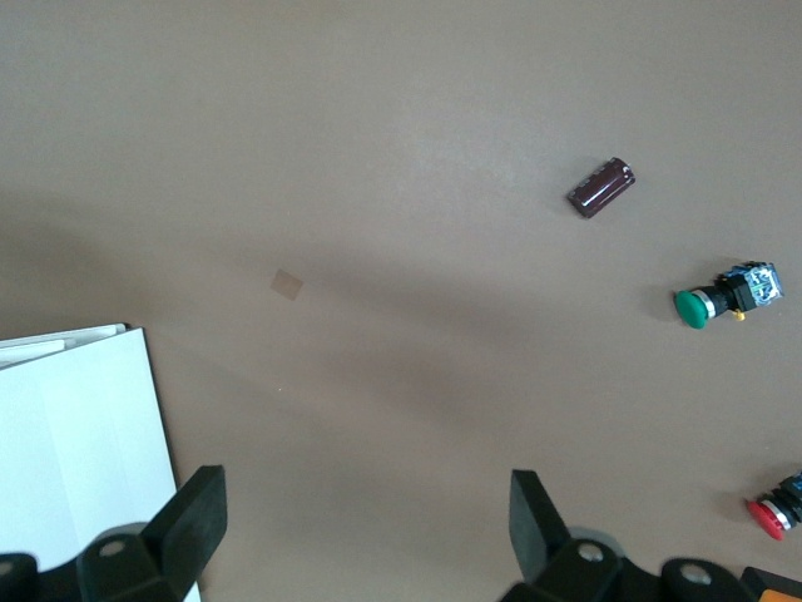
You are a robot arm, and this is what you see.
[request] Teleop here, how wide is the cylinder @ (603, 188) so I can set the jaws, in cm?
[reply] Around 3cm, I'd say.
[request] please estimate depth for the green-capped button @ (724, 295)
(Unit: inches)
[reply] 17in, roughly.
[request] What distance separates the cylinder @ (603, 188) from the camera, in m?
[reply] About 0.43m.
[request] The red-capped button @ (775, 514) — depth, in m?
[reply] About 0.46m from the camera.
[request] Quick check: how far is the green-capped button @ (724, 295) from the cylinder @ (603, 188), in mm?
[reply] Around 147mm, point to point.
